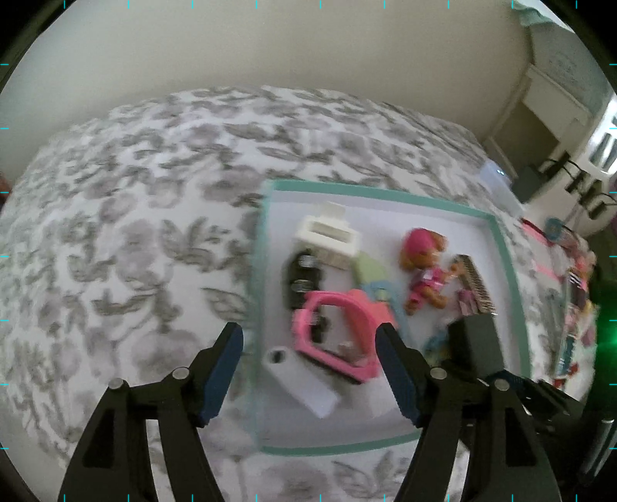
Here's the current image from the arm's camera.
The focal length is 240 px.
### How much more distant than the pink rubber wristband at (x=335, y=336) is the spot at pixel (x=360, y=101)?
184 mm

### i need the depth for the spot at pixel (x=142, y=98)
359 mm

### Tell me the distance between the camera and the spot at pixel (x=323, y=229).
206 mm

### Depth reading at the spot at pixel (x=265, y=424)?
157 mm

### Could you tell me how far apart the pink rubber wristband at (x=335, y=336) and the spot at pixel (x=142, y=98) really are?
647 mm

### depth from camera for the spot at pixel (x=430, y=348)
182 mm

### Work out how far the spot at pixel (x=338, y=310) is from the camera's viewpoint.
200 mm

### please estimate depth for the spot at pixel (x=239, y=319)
192 mm

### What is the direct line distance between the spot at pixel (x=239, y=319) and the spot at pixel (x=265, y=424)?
92 mm

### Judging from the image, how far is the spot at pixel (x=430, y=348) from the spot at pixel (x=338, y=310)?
93 mm

